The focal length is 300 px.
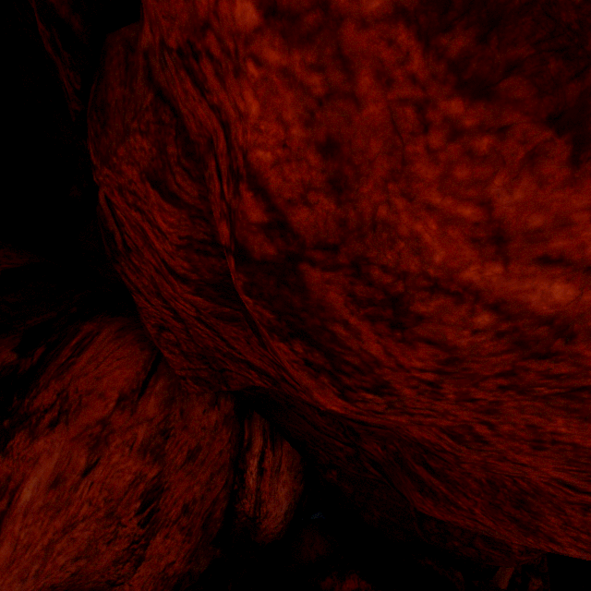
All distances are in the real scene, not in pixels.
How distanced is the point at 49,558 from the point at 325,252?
6.31 meters

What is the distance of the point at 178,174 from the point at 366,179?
4.93ft

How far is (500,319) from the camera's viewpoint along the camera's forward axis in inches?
42.8

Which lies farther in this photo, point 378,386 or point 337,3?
point 378,386

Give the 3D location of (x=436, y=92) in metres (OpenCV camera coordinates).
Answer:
(0.40, -0.58, 0.84)

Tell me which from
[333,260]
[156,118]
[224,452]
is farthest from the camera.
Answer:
[224,452]

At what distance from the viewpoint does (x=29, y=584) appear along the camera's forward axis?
423 centimetres

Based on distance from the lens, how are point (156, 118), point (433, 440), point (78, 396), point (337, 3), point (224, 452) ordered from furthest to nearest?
point (224, 452) → point (78, 396) → point (433, 440) → point (156, 118) → point (337, 3)

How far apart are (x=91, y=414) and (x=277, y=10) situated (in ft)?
18.8

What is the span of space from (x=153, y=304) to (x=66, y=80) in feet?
10.8

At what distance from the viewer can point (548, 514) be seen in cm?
299

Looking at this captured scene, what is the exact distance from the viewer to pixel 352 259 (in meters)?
1.23

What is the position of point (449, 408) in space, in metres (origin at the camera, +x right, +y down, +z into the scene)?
(0.84, 0.62, 1.62)

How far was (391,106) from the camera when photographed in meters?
0.92

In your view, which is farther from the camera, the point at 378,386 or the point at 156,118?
the point at 156,118

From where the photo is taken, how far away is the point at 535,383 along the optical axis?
1331 millimetres

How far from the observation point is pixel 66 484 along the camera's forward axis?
445cm

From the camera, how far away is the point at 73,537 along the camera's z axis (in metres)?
4.49

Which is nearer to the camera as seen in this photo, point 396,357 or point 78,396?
point 396,357

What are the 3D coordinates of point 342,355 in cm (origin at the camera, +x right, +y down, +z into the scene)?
(24, 31, 155)

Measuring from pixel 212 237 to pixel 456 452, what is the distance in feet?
7.92

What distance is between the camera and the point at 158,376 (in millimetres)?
5266

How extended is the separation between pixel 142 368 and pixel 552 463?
5.39m
